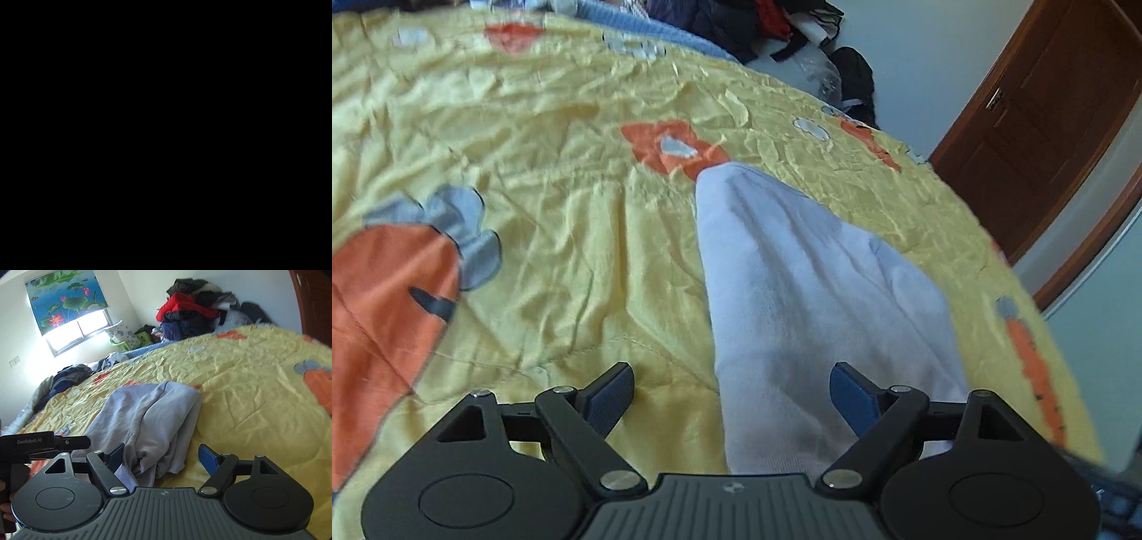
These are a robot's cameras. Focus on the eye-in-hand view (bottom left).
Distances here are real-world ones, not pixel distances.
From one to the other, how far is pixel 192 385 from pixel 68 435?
30.9cm

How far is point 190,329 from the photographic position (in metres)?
1.327

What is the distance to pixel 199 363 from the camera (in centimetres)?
36.9

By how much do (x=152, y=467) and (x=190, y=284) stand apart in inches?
69.71

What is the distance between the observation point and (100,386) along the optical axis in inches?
21.99

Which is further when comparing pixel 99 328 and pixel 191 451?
pixel 99 328

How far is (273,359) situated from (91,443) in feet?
1.227

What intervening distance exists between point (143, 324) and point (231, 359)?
109.67 inches

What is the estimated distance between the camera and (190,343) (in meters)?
0.566

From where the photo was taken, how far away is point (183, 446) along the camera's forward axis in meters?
0.165

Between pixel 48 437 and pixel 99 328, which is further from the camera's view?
pixel 99 328

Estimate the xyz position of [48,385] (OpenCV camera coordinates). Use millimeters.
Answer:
(-1013, -204, 1074)

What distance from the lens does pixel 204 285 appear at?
133.0cm

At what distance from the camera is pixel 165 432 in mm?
163

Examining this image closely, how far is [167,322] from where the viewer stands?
1.451 m

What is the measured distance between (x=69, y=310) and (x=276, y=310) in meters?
2.855

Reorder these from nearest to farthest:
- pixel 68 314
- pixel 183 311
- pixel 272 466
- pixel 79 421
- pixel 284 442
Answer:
pixel 272 466, pixel 284 442, pixel 79 421, pixel 183 311, pixel 68 314

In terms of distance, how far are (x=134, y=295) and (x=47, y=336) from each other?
1696 mm

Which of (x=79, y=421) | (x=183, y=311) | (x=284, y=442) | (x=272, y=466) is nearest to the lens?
(x=272, y=466)

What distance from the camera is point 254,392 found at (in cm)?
20.5

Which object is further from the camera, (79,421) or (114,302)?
(114,302)

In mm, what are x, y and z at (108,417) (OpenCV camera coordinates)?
(-96, 14, 259)

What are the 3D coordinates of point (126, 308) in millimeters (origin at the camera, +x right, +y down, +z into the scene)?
(-689, -1898, 2409)
